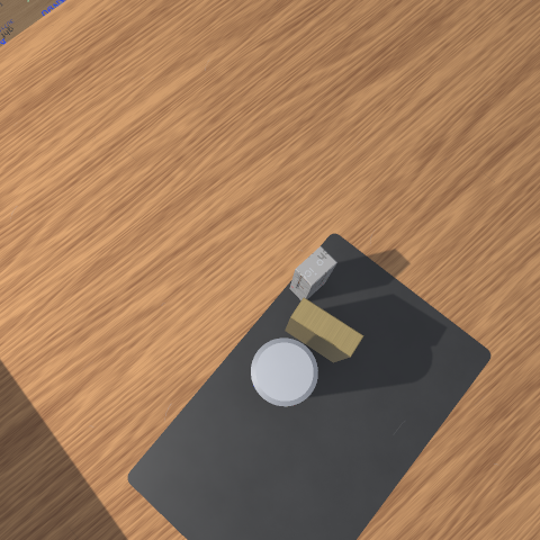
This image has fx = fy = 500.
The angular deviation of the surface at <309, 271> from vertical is 89°.
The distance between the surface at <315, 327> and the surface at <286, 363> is 2 inches.
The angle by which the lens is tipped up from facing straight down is 13°.
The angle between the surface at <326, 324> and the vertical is 90°.
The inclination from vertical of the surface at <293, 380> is 90°.
